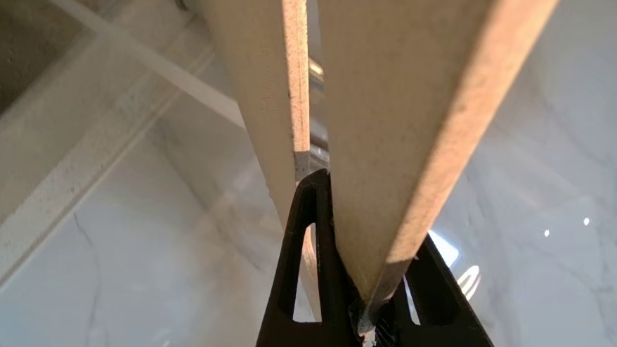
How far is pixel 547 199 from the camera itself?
1.595ft

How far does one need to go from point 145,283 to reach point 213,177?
13.4 centimetres

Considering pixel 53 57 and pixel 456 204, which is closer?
pixel 53 57

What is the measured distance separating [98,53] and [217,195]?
0.185m

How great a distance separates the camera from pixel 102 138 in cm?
50.6

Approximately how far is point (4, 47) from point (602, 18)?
652 mm

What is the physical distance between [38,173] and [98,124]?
81 mm

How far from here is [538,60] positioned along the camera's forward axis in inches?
21.23

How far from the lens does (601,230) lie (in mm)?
475

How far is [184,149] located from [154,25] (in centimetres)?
13.7

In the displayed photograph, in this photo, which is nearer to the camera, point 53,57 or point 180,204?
point 53,57

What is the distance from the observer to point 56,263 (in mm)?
479

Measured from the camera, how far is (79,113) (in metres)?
0.477

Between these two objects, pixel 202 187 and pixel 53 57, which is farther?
pixel 202 187

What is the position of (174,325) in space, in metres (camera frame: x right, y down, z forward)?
(-0.140, 0.158, 0.461)

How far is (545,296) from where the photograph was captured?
45.8cm

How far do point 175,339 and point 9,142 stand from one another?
0.817ft

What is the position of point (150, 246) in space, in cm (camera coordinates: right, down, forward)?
(-17.2, 7.9, 48.3)

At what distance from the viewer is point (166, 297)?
0.468 m

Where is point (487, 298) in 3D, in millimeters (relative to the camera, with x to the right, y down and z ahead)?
(184, 130, 460)

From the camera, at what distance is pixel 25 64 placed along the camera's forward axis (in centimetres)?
43.3
